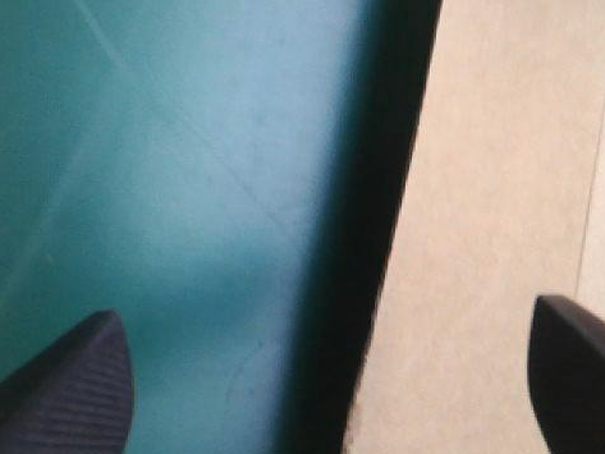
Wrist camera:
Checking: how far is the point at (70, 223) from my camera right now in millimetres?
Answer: 187 mm.
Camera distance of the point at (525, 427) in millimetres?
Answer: 228 mm.
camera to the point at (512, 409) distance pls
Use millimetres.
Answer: 226 mm.
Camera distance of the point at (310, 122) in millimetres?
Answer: 212 mm.
